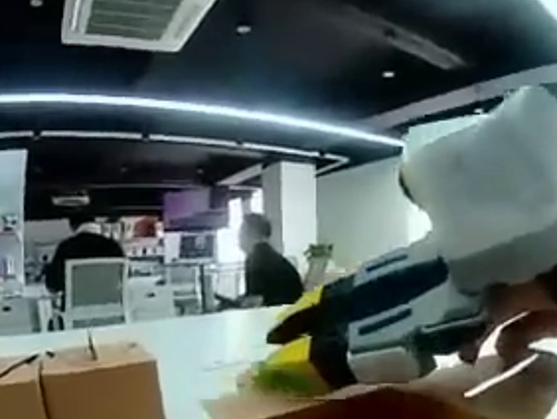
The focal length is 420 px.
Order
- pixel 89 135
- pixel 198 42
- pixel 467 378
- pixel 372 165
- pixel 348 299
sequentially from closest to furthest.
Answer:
pixel 467 378, pixel 348 299, pixel 198 42, pixel 89 135, pixel 372 165

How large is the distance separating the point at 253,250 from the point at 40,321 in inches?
71.42

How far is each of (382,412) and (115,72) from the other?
4.030 meters

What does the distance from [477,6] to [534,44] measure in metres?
0.861

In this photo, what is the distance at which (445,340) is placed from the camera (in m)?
0.165

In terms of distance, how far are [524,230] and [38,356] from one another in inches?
14.36

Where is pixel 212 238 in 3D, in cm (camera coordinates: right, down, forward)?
(-58.2, 23.7, 362.7)

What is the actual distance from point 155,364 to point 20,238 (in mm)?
4014

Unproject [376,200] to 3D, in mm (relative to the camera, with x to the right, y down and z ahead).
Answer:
(1314, -128, 5543)

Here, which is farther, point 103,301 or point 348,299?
point 103,301

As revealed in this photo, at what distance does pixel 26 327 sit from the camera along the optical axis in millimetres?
2674

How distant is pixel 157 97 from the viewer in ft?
13.369

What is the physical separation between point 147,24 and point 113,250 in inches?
59.30

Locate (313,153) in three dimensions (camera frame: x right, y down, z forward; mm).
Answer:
(489, -827, 6107)

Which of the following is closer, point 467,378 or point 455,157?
point 455,157

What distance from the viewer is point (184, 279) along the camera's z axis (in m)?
4.194

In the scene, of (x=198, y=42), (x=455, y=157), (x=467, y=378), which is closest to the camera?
(x=455, y=157)

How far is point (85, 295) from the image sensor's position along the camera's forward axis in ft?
8.217

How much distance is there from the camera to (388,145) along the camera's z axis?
5.432 metres

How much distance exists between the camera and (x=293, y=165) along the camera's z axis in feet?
19.940

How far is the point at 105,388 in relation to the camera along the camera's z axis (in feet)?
0.912

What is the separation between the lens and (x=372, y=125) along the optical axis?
5188 mm
